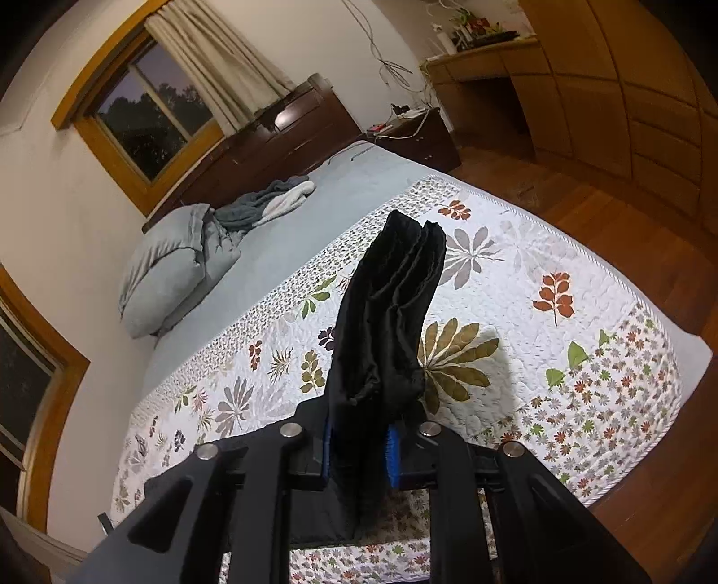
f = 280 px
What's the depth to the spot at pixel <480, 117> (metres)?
1.501 m.

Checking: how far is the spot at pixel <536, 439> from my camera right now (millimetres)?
224 mm.

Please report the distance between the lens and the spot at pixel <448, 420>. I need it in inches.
11.7 in.

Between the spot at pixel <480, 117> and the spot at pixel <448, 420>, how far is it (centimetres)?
207.0 cm.

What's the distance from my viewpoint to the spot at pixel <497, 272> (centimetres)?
39.0 cm.

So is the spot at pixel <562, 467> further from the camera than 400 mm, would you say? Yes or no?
No.

